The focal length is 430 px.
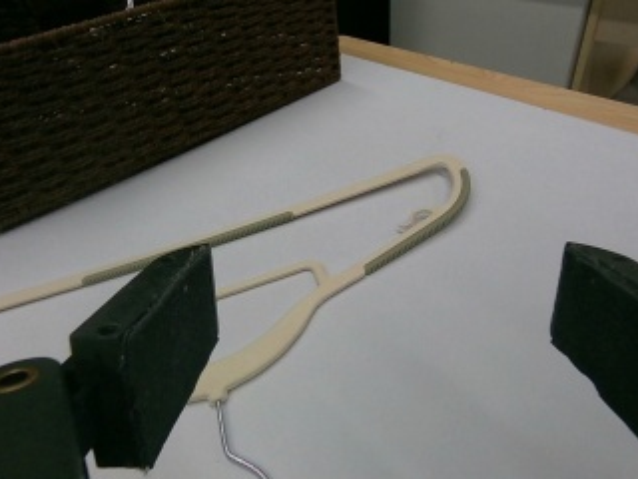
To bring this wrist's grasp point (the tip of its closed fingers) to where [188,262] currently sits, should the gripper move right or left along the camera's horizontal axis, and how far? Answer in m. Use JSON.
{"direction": "left", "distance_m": 0.042}

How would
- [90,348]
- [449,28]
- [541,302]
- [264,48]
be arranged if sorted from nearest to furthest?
[90,348] < [541,302] < [264,48] < [449,28]

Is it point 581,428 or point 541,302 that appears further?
point 541,302

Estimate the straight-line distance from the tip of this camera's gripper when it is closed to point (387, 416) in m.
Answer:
0.117

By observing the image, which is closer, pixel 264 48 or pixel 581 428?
pixel 581 428

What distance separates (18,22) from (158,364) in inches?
23.28

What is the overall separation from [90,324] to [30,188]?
340 millimetres

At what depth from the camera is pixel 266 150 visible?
39.9 centimetres

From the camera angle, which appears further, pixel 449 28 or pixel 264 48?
pixel 449 28

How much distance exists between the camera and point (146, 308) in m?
0.073

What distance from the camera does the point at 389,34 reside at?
5.209 feet

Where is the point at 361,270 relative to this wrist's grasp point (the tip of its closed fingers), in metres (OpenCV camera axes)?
(0.011, 0.013, 0.156)

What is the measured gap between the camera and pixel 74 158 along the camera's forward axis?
0.356m

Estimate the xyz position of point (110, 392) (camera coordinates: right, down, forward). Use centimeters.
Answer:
(-3.1, 2.3, 6.7)

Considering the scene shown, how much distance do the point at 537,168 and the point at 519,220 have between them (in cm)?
6.6

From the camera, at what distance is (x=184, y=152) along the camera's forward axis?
16.42 inches

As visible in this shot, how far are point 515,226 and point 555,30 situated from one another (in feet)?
4.278

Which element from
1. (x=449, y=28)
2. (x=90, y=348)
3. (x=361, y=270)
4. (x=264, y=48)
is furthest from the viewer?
(x=449, y=28)

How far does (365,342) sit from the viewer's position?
0.760 ft

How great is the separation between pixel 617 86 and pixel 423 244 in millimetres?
1736

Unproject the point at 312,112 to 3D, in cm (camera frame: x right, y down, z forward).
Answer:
(-0.6, -13.0, 44.5)

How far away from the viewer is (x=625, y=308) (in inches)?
2.96

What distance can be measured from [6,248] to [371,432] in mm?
307

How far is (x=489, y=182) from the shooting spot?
1.046 ft

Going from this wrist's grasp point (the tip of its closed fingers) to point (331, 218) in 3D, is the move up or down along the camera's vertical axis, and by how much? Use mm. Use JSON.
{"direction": "up", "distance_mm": 22}

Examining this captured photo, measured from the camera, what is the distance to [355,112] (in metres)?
0.432

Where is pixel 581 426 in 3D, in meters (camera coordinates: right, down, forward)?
(0.115, 0.082, 0.182)
